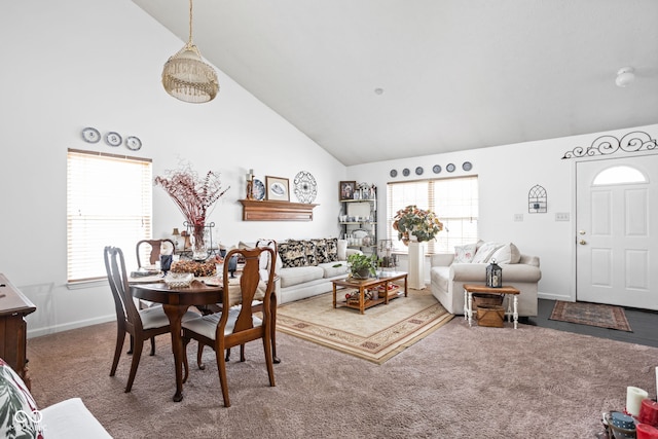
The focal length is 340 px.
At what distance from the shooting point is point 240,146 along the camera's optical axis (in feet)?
17.7

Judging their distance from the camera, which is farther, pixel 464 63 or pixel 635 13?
pixel 464 63

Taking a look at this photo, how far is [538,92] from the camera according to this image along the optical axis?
14.1 ft

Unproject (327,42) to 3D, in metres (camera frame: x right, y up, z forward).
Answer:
(-0.02, 2.16, 4.20)

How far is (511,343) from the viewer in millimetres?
3303

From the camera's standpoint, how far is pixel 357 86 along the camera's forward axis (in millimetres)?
4883

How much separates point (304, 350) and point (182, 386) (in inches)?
43.6

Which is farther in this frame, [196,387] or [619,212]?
[619,212]

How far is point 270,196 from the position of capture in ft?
19.1

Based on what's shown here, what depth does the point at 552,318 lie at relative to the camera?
416 centimetres

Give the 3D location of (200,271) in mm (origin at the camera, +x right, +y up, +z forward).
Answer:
(-981, -402, 2637)

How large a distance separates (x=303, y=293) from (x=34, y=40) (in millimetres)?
4294

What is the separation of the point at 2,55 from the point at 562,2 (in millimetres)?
5399

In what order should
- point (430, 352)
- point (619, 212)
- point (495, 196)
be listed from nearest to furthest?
point (430, 352) → point (619, 212) → point (495, 196)

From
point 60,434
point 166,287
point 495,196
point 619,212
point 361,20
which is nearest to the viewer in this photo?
point 60,434

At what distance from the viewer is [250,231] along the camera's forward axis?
551 cm

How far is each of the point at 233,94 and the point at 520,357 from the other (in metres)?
5.01

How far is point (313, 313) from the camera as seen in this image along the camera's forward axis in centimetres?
440

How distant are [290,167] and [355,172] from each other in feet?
5.70

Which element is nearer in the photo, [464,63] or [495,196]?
[464,63]

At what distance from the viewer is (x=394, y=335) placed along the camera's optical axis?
11.5 feet

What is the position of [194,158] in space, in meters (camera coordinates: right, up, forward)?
(-1.88, 0.85, 4.81)

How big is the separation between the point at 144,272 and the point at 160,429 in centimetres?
123
